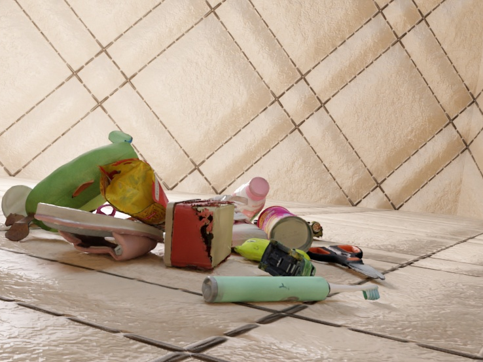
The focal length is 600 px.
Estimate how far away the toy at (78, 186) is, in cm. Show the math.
Edge pixels: (5, 225), (136, 152)
Physical size parallel to the image plane ≈ 23.2 cm
Size in the image = √((136 − 5)² + (225 − 152)²) = 150 px
Distance from the camera = focal length × physical size ÷ size in the image = 600 × 23.2 ÷ 150 = 92.8 cm
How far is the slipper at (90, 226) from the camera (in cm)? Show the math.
Edge pixels: (34, 217), (162, 241)
Physical size parallel to the image plane ≈ 17.2 cm
Size in the image = √((162 − 34)² + (241 − 217)²) = 130 px
Distance from the camera = focal length × physical size ÷ size in the image = 600 × 17.2 ÷ 130 = 79.4 cm
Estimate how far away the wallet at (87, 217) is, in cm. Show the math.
Edge pixels: (35, 212), (132, 229)
Physical size parallel to the image plane ≈ 16.7 cm
Size in the image = √((132 − 35)² + (229 − 212)²) = 98 px
Distance from the camera = focal length × physical size ÷ size in the image = 600 × 16.7 ÷ 98 = 102.2 cm
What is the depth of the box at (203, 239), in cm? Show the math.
Edge pixels: (200, 199), (200, 270)
Physical size parallel to the image plane ≈ 9.7 cm
Size in the image = 270 − 199 = 71 px
Distance from the camera = focal length × physical size ÷ size in the image = 600 × 9.7 ÷ 71 = 82.0 cm
